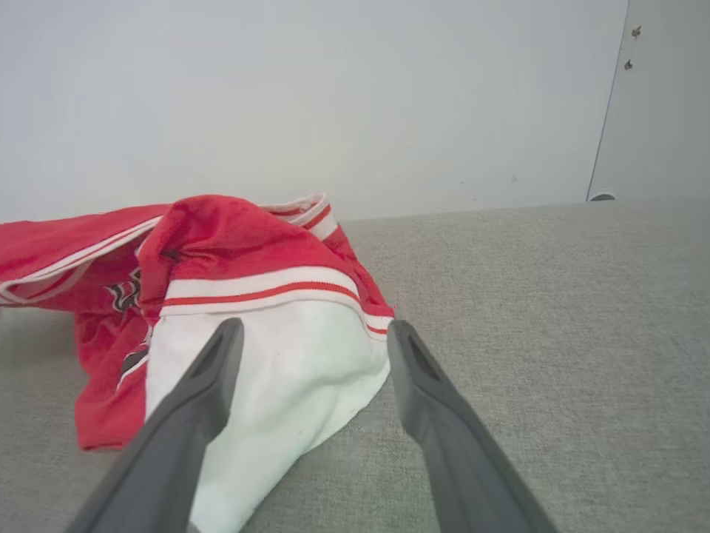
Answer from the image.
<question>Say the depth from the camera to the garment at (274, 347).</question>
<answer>About 15.5 centimeters.</answer>
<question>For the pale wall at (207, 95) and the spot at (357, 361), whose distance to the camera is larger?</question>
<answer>The pale wall at (207, 95).</answer>
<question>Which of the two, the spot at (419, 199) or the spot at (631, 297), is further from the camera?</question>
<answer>The spot at (419, 199).</answer>
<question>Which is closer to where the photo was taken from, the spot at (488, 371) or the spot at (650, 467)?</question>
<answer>The spot at (650, 467).</answer>
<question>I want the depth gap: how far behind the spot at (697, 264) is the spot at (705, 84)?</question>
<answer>About 24.2 centimeters.</answer>
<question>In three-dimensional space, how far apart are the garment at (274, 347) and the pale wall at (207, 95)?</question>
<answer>About 46.4 centimeters.</answer>
